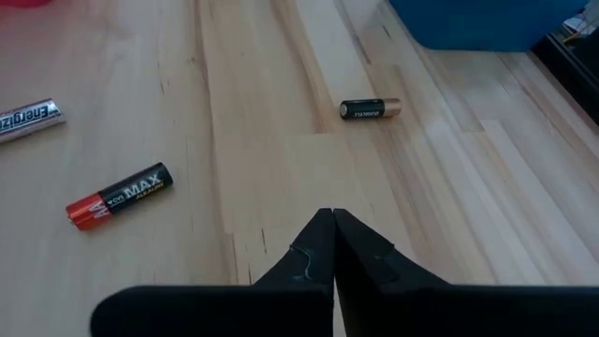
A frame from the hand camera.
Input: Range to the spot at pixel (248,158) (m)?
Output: Its depth is about 0.196 m.
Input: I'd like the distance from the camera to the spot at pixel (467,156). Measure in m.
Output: The spot at pixel (467,156) sits about 0.244 m away.
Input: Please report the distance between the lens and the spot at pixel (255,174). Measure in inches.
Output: Around 7.5 in.
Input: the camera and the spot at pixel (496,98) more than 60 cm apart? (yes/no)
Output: no
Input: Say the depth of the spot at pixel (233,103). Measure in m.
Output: It's 0.217 m away.
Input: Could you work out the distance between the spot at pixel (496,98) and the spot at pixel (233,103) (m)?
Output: Roughly 0.256 m.
